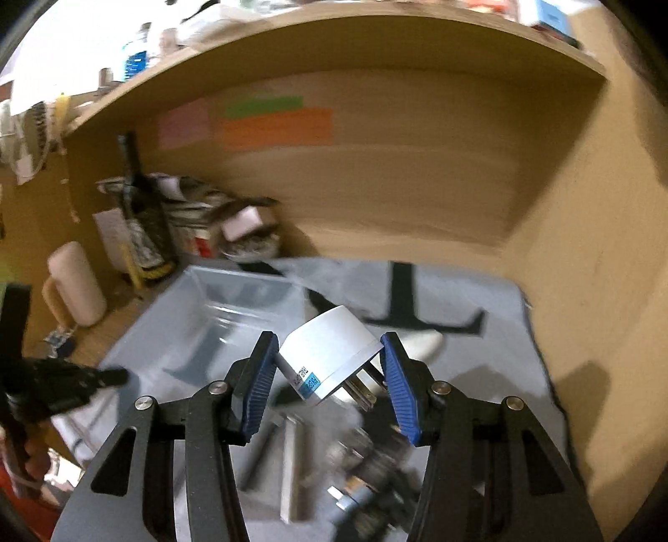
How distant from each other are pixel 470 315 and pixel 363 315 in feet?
0.515

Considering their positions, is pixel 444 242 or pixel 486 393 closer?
pixel 486 393

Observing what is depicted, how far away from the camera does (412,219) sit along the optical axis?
42.7cm

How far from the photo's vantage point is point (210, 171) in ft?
1.486

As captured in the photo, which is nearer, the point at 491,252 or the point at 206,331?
the point at 206,331

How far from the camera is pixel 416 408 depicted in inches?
2.72

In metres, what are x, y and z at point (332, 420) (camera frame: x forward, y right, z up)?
(0.221, 0.005, -0.139)

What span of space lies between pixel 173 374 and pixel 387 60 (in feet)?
1.684

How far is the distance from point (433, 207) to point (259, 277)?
309 millimetres

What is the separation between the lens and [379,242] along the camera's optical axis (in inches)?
18.31

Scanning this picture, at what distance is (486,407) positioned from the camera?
0.216ft

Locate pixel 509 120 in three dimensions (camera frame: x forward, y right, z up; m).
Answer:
(0.280, 0.295, 0.254)

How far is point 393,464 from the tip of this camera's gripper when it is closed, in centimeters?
13.9

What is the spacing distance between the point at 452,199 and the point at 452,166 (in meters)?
0.058

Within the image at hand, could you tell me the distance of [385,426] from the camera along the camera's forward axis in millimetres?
211

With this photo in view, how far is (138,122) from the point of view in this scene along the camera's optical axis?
1.318 feet

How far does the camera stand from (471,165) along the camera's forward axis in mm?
348

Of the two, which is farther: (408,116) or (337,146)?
(337,146)

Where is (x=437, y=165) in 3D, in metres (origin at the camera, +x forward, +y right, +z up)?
(0.366, 0.179, 0.182)

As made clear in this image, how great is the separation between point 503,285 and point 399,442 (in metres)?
0.286

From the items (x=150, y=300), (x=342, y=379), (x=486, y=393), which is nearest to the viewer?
(x=342, y=379)

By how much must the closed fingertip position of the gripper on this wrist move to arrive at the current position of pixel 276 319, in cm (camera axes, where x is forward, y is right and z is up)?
(19.6, -6.7, -1.9)

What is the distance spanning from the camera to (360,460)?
0.601 feet

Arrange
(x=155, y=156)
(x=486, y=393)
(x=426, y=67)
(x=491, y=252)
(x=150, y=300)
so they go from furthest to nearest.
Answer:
1. (x=155, y=156)
2. (x=491, y=252)
3. (x=150, y=300)
4. (x=426, y=67)
5. (x=486, y=393)

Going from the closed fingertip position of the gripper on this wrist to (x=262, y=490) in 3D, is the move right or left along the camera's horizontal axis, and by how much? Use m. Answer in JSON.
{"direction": "left", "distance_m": 0.057}

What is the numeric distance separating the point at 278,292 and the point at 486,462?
0.271m

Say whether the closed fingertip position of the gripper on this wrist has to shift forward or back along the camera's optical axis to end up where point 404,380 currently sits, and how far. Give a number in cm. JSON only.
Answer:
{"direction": "back", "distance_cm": 4.6}
